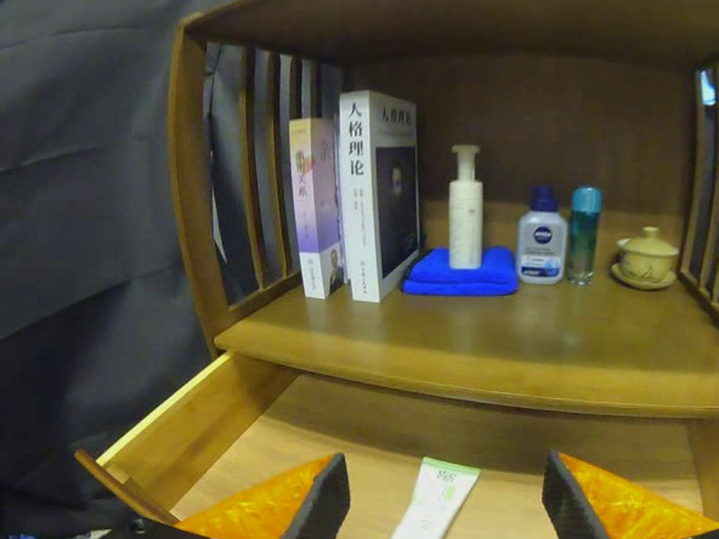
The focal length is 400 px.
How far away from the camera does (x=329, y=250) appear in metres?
0.492

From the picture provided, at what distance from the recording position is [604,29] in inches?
12.30

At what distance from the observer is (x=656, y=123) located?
0.415 meters

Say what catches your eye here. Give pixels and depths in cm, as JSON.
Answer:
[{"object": "folded blue cloth", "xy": [460, 282], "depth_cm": 45.5}, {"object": "countertop", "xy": [519, 342], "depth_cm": 33.7}, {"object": "small white bottle", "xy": [541, 239], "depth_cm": 44.8}, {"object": "lidded cup", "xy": [646, 257], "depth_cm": 40.4}, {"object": "wooden drawer", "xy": [203, 433], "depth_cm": 35.4}, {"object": "white pump bottle", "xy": [465, 209], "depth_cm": 49.1}]

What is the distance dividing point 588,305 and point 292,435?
0.373 metres

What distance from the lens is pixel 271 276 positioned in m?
0.525

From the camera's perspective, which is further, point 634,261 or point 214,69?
point 214,69

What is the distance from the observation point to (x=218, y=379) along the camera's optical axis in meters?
0.384

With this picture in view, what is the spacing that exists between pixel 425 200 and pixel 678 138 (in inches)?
16.09

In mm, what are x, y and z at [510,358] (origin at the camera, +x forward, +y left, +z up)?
(314, -127, -87)

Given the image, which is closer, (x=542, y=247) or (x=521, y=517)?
(x=521, y=517)

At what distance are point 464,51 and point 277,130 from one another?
0.298m

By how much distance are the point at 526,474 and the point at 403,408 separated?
166 mm

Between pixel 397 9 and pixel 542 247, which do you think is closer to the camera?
pixel 397 9

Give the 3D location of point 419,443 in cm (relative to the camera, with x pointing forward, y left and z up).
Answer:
(36.6, -5.4, -20.3)

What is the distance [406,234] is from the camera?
0.537m

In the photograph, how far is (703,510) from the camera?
176mm

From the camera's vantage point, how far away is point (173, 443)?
0.317m
